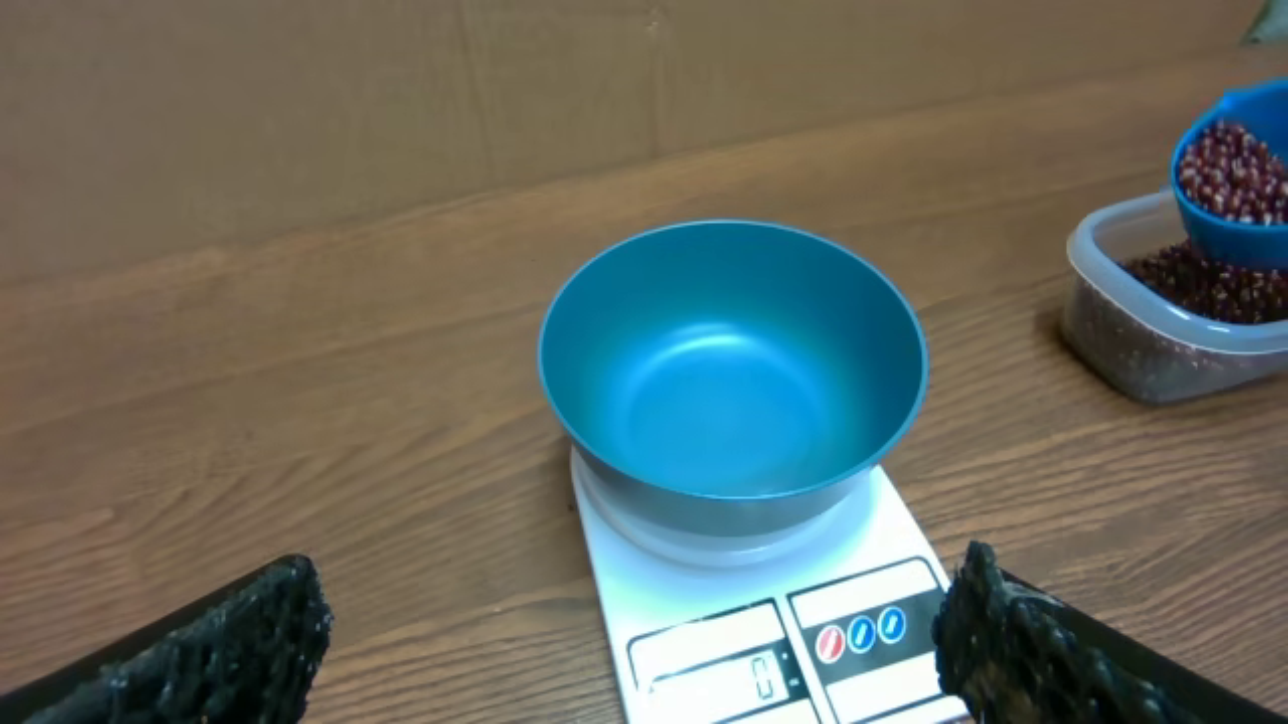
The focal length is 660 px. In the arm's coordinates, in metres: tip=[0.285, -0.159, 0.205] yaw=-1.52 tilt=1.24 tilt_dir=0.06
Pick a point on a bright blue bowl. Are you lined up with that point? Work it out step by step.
Bright blue bowl: at (731, 352)
Where the gripper would land if lowered vertically: below the picture
Gap right in the picture ~ 0.043 m
Gap up in the picture ~ 0.219 m
Picture right, in the arm's axes = (cos(yaw), sin(yaw)) = (cos(-1.52), sin(-1.52)) = (0.051, -0.999)
Picture up, in the arm's axes = (-sin(yaw), cos(yaw)) = (0.999, 0.051)
Move = gap right * picture right + gap up * picture up = 0.043 * (0.051, -0.999) + 0.219 * (0.999, 0.051) = (0.221, -0.032) m
Target = tip + move = (0.285, -0.159) + (0.221, -0.032) = (0.506, -0.191) m
Length of the move = sqrt(0.221**2 + (-0.032)**2) = 0.223 m
Lined up (within 0.02 m)? 0.223 >= 0.02, so no
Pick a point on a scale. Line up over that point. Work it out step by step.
Scale: at (767, 624)
Where the gripper would land if lowered vertically: below the picture
Gap right in the picture ~ 0.049 m
Gap up in the picture ~ 0.077 m
Picture right, in the arm's axes = (cos(yaw), sin(yaw)) = (cos(-1.52), sin(-1.52)) = (0.051, -0.999)
Picture up, in the arm's axes = (-sin(yaw), cos(yaw)) = (0.999, 0.051)
Move = gap right * picture right + gap up * picture up = 0.049 * (0.051, -0.999) + 0.077 * (0.999, 0.051) = (0.079, -0.045) m
Target = tip + move = (0.285, -0.159) + (0.079, -0.045) = (0.364, -0.204) m
Length of the move = sqrt(0.079**2 + (-0.045)**2) = 0.091 m
Lined up before the move (within 0.02 m)? 0.091 >= 0.02, so no
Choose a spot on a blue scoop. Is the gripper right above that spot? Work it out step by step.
Blue scoop: at (1250, 244)
Where the gripper would land if lowered vertically: below the picture
Gap right in the picture ~ 0.299 m
Gap up in the picture ~ 0.230 m
Picture right, in the arm's axes = (cos(yaw), sin(yaw)) = (cos(-1.52), sin(-1.52)) = (0.051, -0.999)
Picture up, in the arm's axes = (-sin(yaw), cos(yaw)) = (0.999, 0.051)
Move = gap right * picture right + gap up * picture up = 0.299 * (0.051, -0.999) + 0.230 * (0.999, 0.051) = (0.245, -0.287) m
Target = tip + move = (0.285, -0.159) + (0.245, -0.287) = (0.530, -0.446) m
Length of the move = sqrt(0.245**2 + (-0.287)**2) = 0.377 m
Lined up (within 0.02 m)? 0.377 >= 0.02, so no
